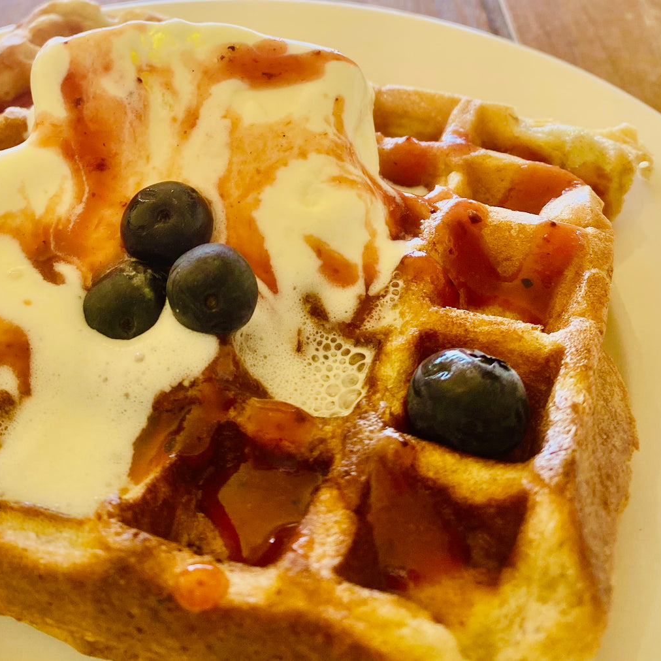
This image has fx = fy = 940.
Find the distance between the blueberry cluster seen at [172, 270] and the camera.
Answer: Around 13.5 cm
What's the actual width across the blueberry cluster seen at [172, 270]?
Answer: Around 2.3 cm
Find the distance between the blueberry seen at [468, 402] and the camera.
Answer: Around 12.7 cm
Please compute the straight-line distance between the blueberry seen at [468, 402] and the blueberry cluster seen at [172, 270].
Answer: Around 4.5 cm
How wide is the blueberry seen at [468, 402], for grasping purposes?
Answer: Around 1.7 cm
